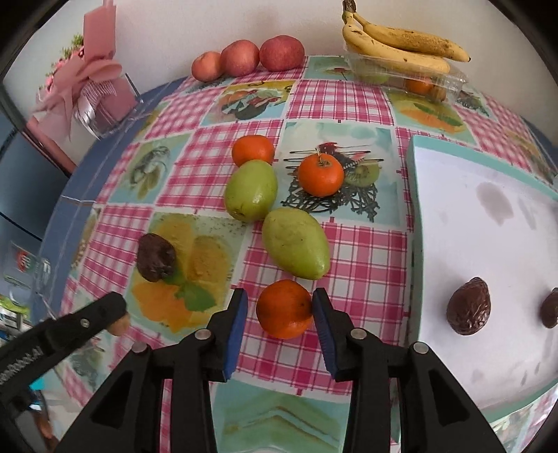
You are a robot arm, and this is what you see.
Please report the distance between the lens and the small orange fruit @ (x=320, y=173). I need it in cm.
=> 15.0 centimetres
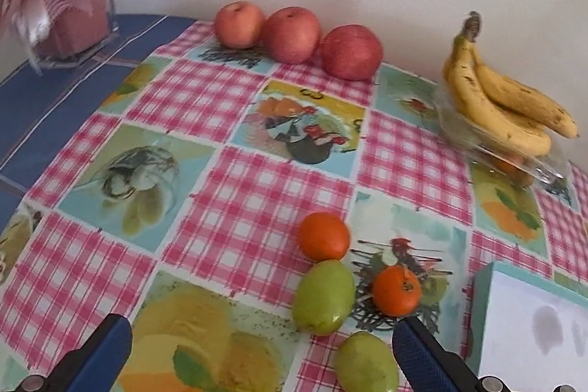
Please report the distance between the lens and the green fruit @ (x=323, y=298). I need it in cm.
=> 18.6 centimetres
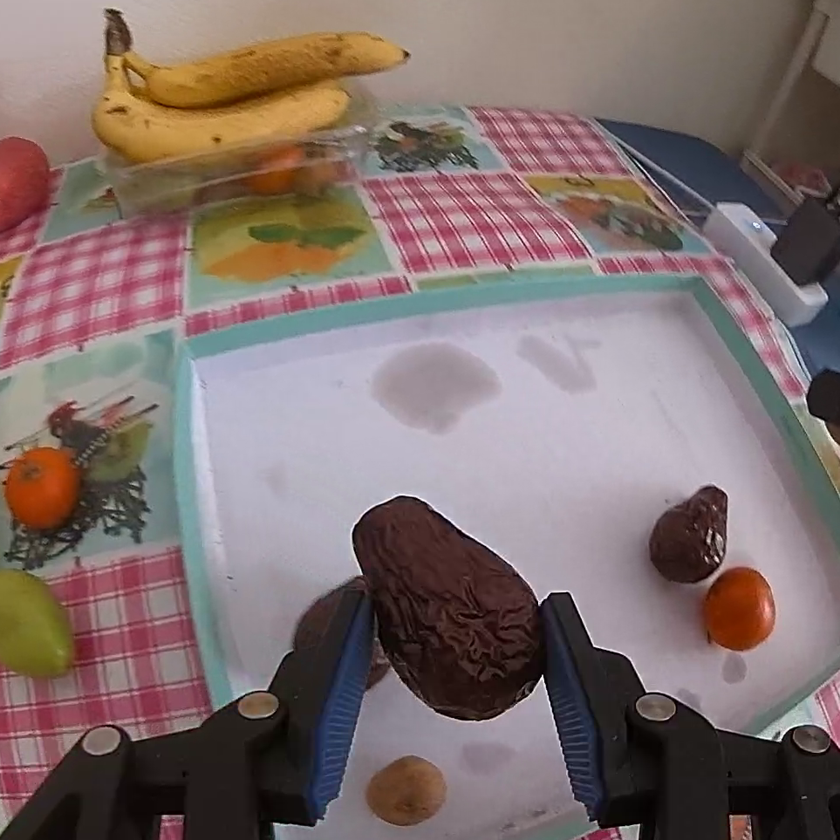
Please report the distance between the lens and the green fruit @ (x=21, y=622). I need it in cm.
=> 14.2 centimetres
